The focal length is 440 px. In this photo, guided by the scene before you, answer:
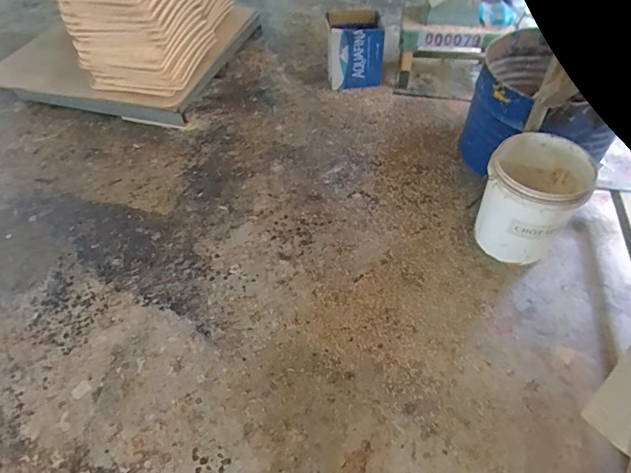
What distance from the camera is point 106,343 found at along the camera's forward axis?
4.642 ft

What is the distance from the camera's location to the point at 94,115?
83.16 inches

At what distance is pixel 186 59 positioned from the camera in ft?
6.586

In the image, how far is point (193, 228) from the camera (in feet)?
5.698

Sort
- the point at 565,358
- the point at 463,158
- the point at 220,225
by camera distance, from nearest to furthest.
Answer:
1. the point at 565,358
2. the point at 220,225
3. the point at 463,158

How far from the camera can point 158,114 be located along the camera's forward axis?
2168 mm

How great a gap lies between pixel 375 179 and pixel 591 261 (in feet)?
2.873

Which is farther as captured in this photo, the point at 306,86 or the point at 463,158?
the point at 306,86

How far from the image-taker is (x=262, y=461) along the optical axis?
1.198 meters

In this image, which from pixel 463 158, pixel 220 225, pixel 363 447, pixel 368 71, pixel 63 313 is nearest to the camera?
pixel 363 447

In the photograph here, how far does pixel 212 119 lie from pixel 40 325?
4.099 feet

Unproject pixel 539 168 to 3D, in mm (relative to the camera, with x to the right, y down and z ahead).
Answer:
(793, -240, 1545)

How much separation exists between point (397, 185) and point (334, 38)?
0.910 metres

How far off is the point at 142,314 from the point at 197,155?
0.852 meters

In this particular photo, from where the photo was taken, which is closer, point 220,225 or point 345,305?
point 345,305

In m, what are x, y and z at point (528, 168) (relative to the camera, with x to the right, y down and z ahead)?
(0.760, -0.243, 1.562)

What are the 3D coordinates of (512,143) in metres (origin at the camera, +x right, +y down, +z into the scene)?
(0.673, -0.317, 1.494)

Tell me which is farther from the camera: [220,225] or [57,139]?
[57,139]

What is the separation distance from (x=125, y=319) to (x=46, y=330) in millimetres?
255

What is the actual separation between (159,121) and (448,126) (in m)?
1.406

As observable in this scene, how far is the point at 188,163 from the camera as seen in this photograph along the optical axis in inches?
79.72

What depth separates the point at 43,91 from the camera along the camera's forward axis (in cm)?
204.0

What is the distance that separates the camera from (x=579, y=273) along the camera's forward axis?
1557mm
